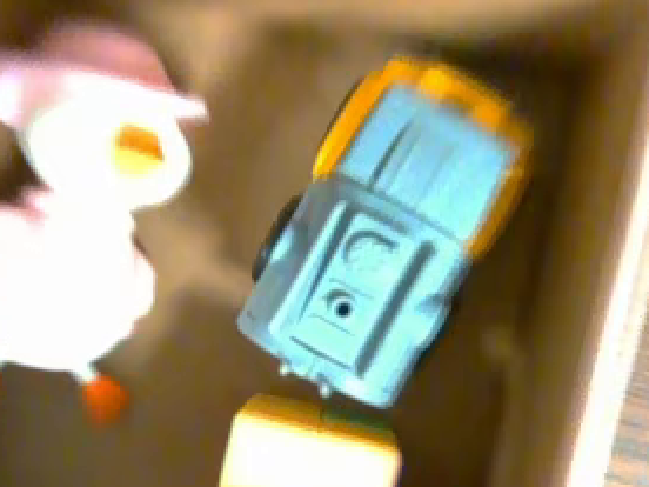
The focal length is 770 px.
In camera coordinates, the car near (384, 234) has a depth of 20 centimetres.
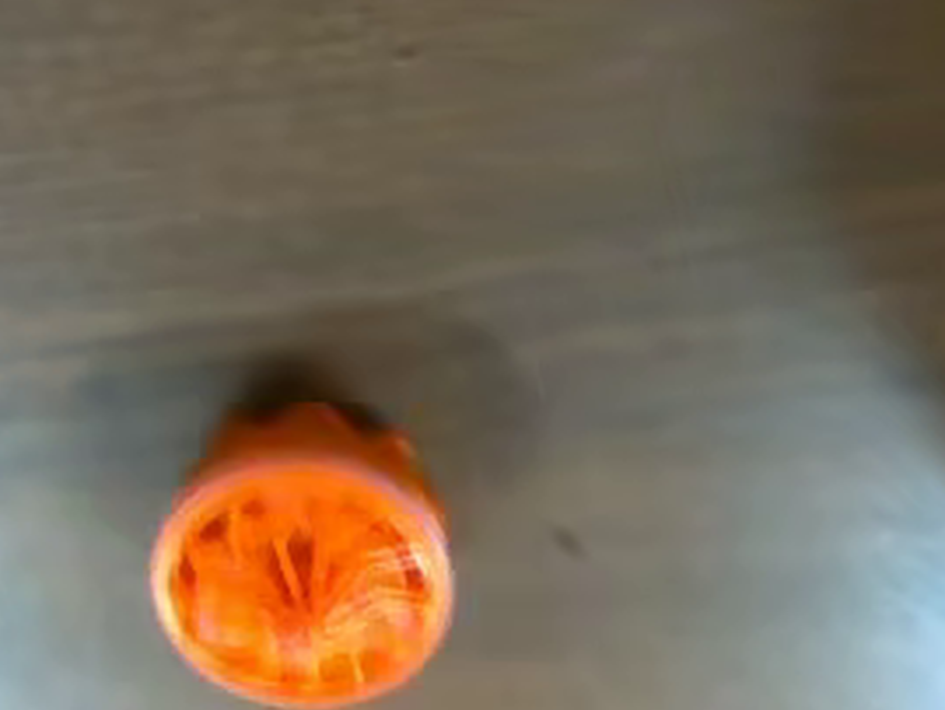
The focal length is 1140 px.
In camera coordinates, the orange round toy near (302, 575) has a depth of 19 centimetres.
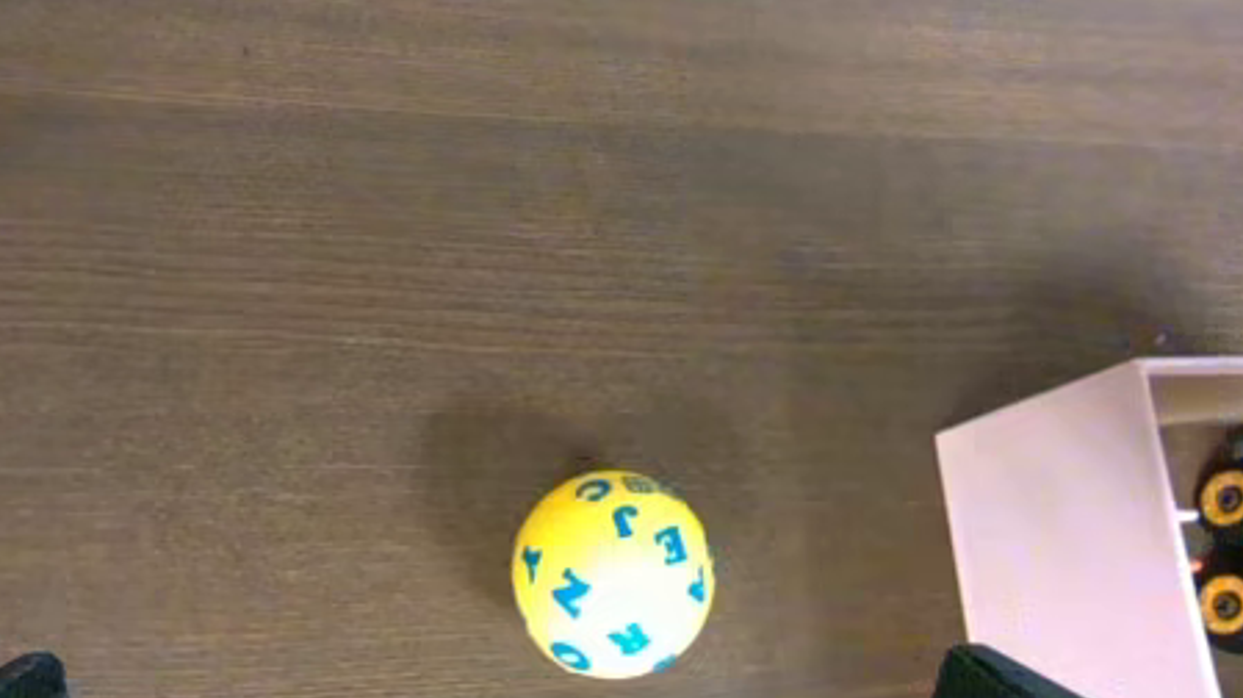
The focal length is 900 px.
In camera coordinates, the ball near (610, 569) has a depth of 27 centimetres.
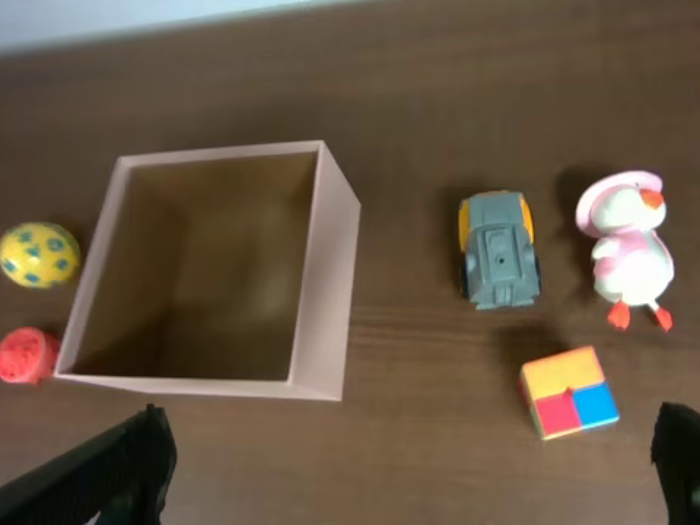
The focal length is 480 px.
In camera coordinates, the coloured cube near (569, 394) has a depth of 31 centimetres.
